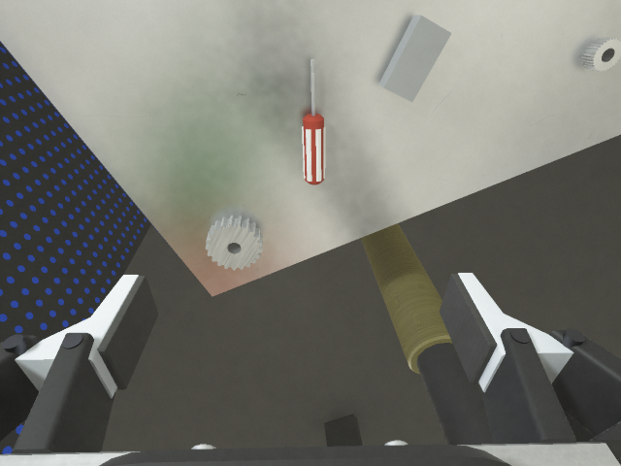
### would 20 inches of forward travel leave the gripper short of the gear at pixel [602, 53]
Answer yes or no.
No.

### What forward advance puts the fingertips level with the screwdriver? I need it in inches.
Around 9 inches.

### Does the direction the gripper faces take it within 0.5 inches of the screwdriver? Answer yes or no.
No.

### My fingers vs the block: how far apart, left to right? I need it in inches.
4 inches to the right.

